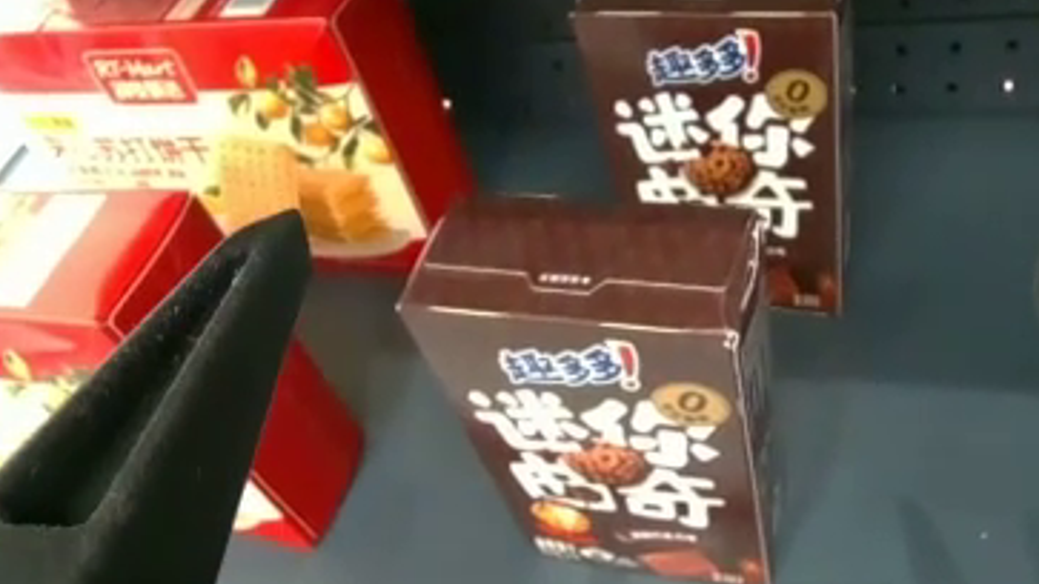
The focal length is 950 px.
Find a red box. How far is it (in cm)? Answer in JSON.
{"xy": [213, 75], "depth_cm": 37.8}
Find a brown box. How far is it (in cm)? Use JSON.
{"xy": [582, 307], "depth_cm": 23.0}
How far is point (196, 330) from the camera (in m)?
0.102
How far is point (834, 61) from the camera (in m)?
0.307
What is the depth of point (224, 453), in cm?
10.1
